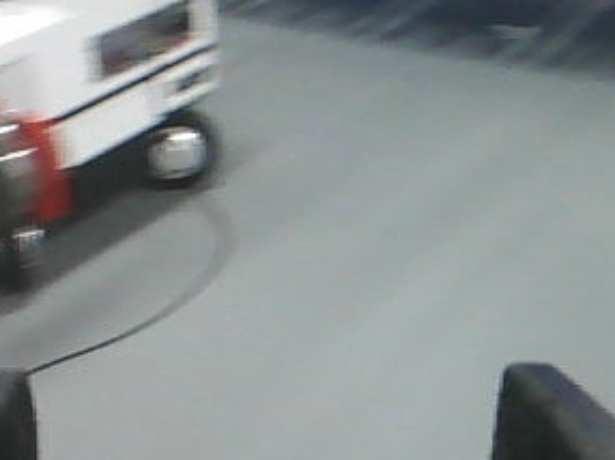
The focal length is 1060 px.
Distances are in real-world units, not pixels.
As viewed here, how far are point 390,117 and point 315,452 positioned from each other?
125.1cm

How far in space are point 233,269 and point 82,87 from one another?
0.449 meters

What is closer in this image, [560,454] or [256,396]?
[560,454]

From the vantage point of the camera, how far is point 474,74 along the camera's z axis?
2896mm

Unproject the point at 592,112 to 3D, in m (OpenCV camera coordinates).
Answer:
(0.707, -0.292, 2.654)

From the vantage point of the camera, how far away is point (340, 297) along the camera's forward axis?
6.407 feet

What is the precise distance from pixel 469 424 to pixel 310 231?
0.656 meters

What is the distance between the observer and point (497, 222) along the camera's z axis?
2.183 m

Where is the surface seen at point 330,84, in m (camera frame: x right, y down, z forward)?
(0.063, -0.395, 2.869)

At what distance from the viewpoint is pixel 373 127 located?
2.616 meters

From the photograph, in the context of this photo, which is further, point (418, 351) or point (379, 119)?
point (379, 119)

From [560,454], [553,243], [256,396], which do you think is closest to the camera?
[560,454]

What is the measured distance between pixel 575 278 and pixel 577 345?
0.210 meters

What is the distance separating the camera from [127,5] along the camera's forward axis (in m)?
1.992

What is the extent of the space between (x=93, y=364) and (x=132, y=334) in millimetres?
100

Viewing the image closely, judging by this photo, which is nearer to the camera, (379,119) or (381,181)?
(381,181)

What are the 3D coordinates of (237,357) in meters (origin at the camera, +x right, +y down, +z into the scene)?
(-0.117, 0.216, 1.799)

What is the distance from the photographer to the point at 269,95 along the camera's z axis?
280.6 cm

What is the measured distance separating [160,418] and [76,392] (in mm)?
160

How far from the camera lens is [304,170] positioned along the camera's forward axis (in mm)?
2422

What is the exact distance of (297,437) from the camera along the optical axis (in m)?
1.624

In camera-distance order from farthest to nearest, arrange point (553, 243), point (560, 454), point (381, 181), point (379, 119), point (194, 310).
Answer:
1. point (379, 119)
2. point (381, 181)
3. point (553, 243)
4. point (194, 310)
5. point (560, 454)

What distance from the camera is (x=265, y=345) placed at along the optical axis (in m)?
1.829
